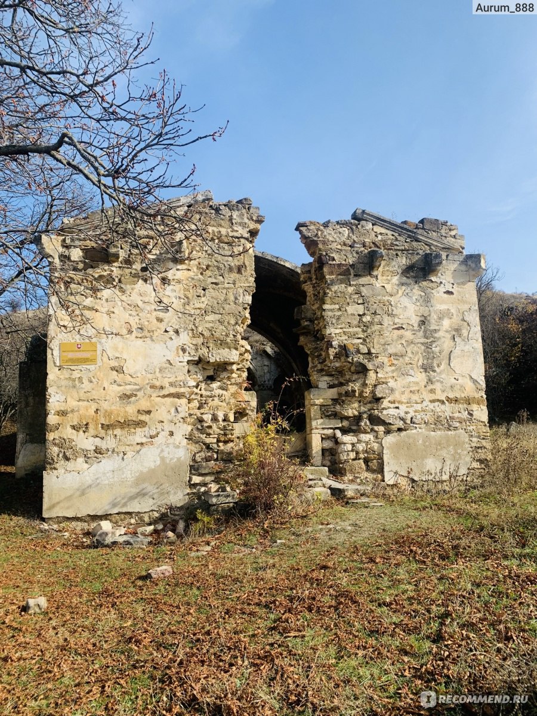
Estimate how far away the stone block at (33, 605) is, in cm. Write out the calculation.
Edges: (22, 608), (47, 604)
Real span ≈ 21.1 cm
Span in pixels = sqrt((47 - 22)^2 + (608 - 604)^2) = 25 px
Focal length ≈ 480 px
Distance from the camera = focal length * real span / span in pixels = 480 * 21.1 / 25 = 405.1 cm
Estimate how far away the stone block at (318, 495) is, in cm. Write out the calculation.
Edges: (302, 497), (329, 490)
Real span ≈ 38.2 cm
Span in pixels = sqrt((329 - 302)^2 + (497 - 490)^2) = 28 px
Distance from the camera = focal length * real span / span in pixels = 480 * 38.2 / 28 = 654.9 cm
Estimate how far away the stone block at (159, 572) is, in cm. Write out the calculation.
Edges: (146, 575), (172, 569)
Real span ≈ 25.4 cm
Span in pixels = sqrt((172 - 146)^2 + (575 - 569)^2) = 27 px
Distance from the camera = focal length * real span / span in pixels = 480 * 25.4 / 27 = 451.6 cm
